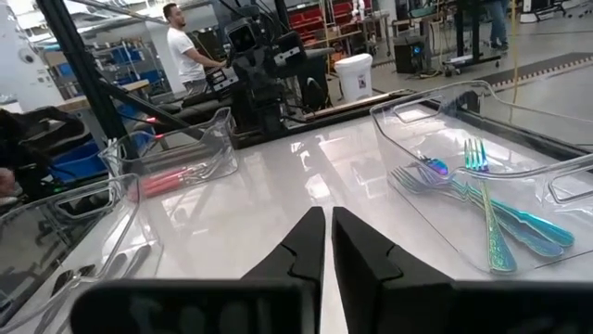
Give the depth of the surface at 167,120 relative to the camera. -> 0.72 meters
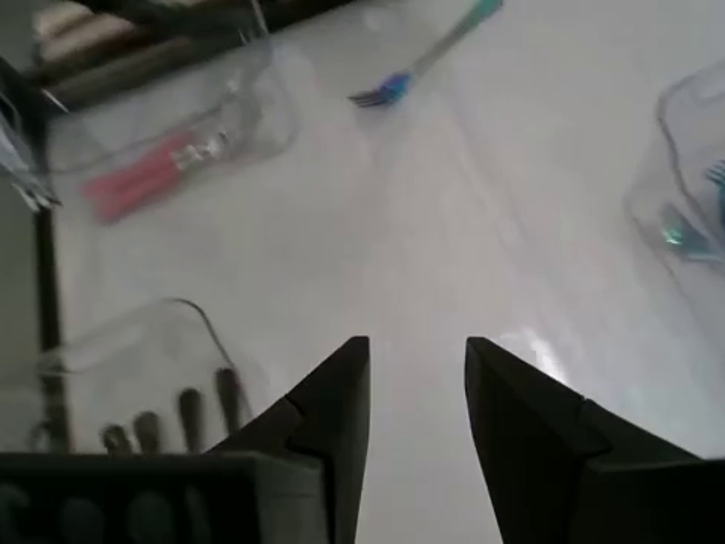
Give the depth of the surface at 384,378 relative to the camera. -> 0.39 meters
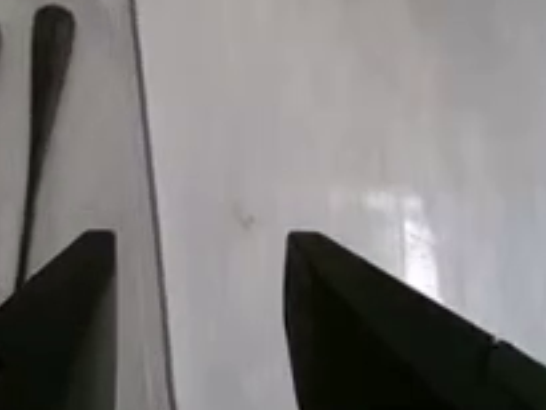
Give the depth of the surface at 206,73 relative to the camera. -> 0.38 meters
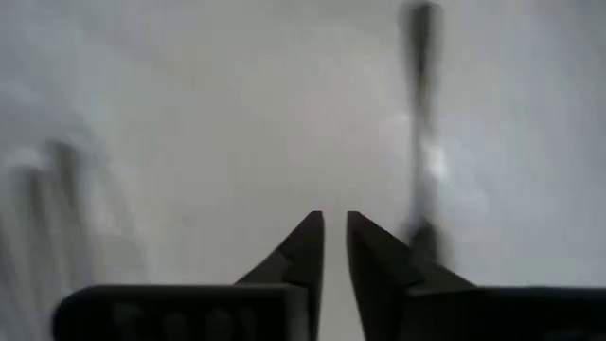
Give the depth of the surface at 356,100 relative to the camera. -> 0.21 meters
